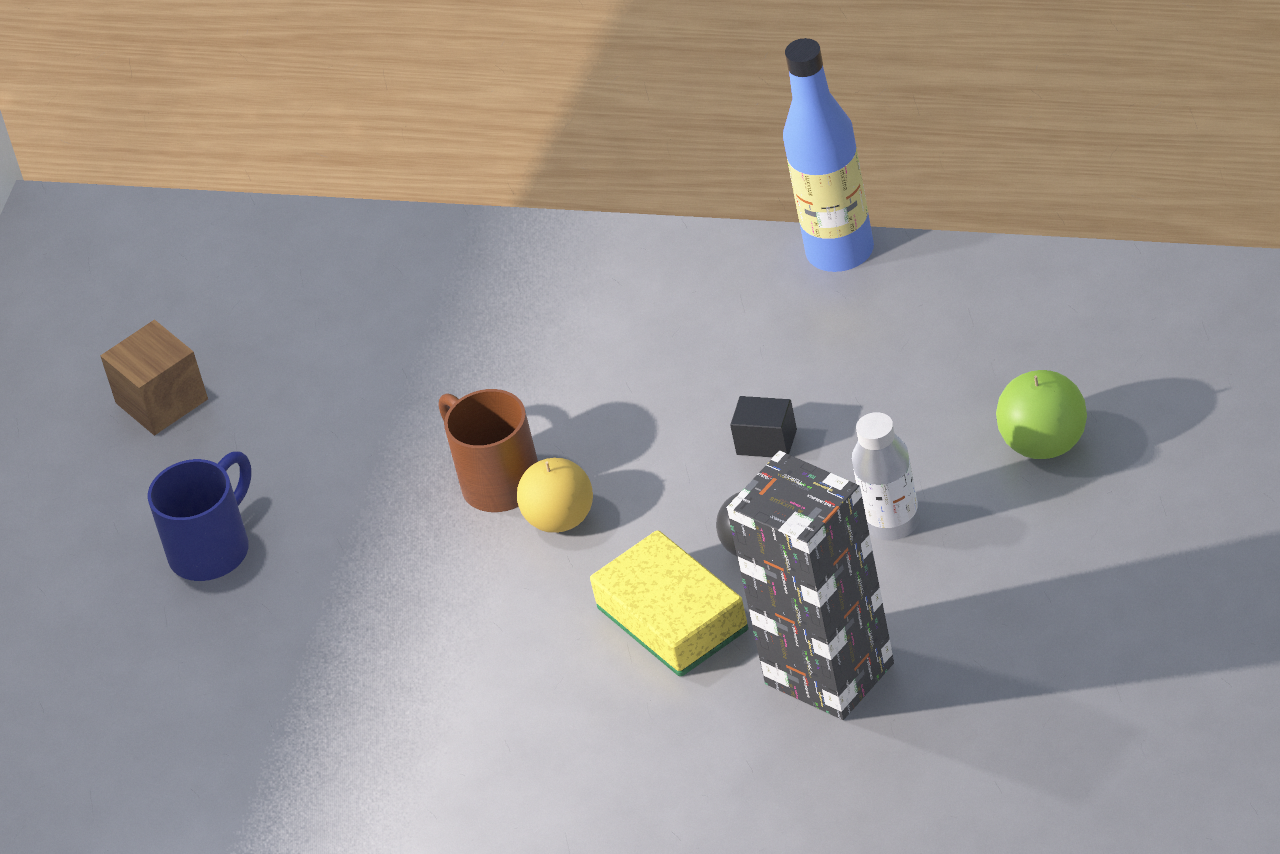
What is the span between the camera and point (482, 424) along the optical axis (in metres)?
4.571

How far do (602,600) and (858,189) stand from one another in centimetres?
45.8

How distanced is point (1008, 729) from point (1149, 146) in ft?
6.066

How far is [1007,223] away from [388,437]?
1.504 metres

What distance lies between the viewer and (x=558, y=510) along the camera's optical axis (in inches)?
176.65

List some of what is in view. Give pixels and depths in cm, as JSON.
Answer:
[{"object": "mug", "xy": [488, 446], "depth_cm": 449.9}]

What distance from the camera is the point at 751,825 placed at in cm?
426.7

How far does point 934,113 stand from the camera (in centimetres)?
613.2

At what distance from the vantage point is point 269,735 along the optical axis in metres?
4.418

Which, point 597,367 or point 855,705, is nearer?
point 855,705

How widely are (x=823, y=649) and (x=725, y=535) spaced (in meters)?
0.202

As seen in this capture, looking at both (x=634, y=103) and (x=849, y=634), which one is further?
(x=634, y=103)

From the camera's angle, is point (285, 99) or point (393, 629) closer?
point (393, 629)

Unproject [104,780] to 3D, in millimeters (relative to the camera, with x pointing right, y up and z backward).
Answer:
(-436, -288, -4412)

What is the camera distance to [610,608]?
443.1 centimetres

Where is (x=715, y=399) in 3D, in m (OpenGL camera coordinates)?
(0.064, 0.023, -4.606)

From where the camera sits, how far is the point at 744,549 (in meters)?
4.248

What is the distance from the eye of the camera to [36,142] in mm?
6349
